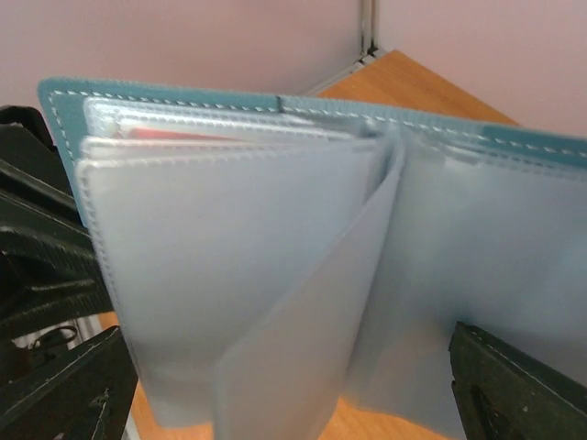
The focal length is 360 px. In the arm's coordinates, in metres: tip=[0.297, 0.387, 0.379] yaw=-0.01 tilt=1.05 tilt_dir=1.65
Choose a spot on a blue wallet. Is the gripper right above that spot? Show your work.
Blue wallet: pixel (296, 247)
Going straight down, the gripper lands at: (340, 430)
Gap right in the picture ≈ 0.004 m
Gap up in the picture ≈ 0.018 m
Picture right, in the arm's axes = (cos(yaw), sin(yaw)) = (cos(-0.01), sin(-0.01)) = (1.000, -0.010)
Picture up, in the arm's axes = (-sin(yaw), cos(yaw)) = (0.010, 1.000)
Move = gap right * picture right + gap up * picture up = 0.004 * (1.000, -0.010) + 0.018 * (0.010, 1.000) = (0.004, 0.018) m
New position = tip + move = (0.297, 0.387) + (0.004, 0.018) = (0.301, 0.405) m
Distance to move = sqrt(0.004^2 + 0.018^2) = 0.018 m
Lined up (within 0.02 m)? 0.018 < 0.02, so yes
